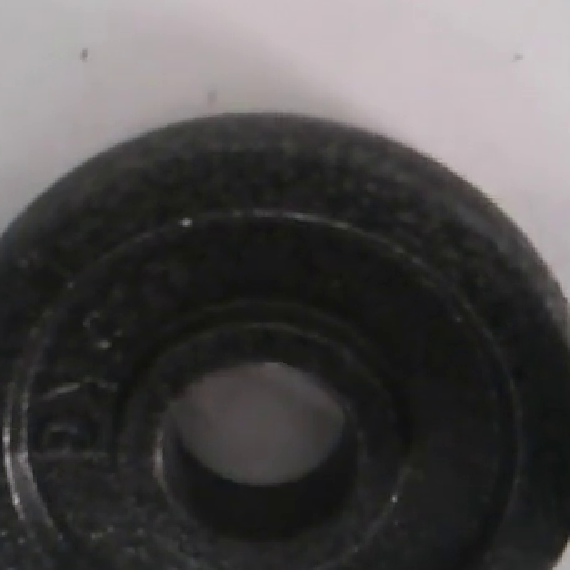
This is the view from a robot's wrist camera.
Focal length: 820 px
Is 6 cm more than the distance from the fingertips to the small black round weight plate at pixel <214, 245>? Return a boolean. true
